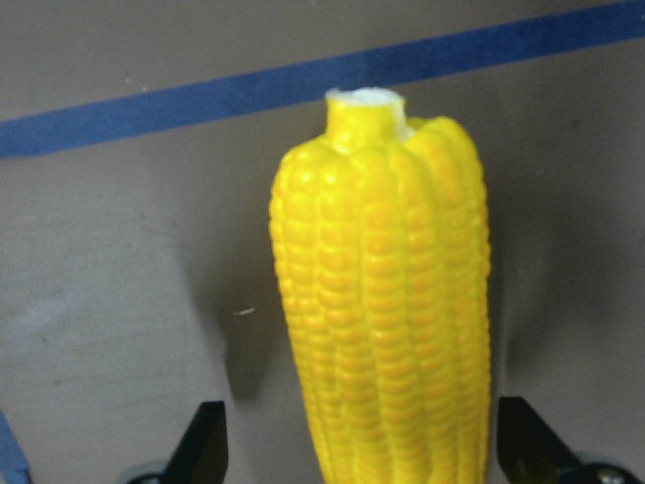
The z-distance from the camera to the spot at (470,393) is 4.3 inches.
The camera is separated from the spot at (468,52) by 4.9 inches.
The depth of the spot at (425,443) is 4.3 inches.
The camera is separated from the spot at (315,414) by 4.5 inches.
A string stretched from the spot at (425,443) to the spot at (283,140) would measure 3.3 inches.
The distance between the lens and the spot at (483,120) is 5.1 inches.
